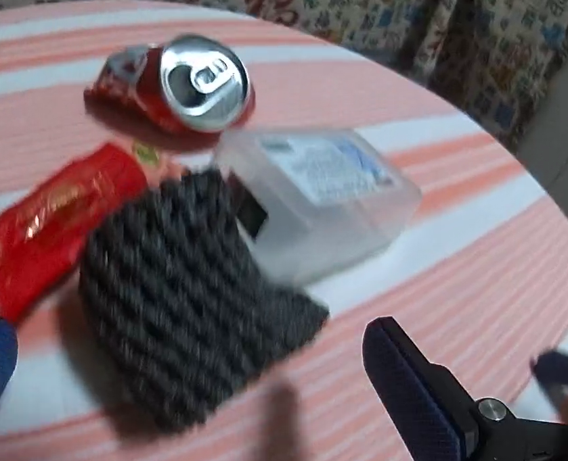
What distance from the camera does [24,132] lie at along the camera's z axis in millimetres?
185

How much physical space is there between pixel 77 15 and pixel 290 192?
27.5 centimetres

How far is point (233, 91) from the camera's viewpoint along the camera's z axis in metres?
0.207

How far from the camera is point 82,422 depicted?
0.114m

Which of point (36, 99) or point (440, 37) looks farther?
point (440, 37)

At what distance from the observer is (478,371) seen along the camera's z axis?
178 mm

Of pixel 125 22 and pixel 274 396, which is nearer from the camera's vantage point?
pixel 274 396

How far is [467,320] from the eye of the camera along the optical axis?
0.196 metres

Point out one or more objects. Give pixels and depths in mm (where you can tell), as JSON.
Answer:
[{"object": "clear plastic box", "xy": [321, 201]}, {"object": "crushed red can", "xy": [192, 86], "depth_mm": 194}, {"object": "red wrapper", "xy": [30, 241], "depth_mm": 117}, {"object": "black foam net", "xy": [185, 302]}]

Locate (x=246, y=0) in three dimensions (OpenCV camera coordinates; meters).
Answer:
(-0.049, -0.405, 0.660)

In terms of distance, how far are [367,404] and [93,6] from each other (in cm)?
35.9

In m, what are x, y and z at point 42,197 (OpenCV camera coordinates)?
(-0.082, -0.011, 0.127)

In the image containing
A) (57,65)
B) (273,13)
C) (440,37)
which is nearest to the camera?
(57,65)

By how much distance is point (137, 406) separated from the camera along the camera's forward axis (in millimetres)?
124

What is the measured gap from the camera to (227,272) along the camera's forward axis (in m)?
0.113

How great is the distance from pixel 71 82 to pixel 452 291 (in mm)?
252

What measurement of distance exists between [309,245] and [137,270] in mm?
62

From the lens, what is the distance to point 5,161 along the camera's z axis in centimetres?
16.9
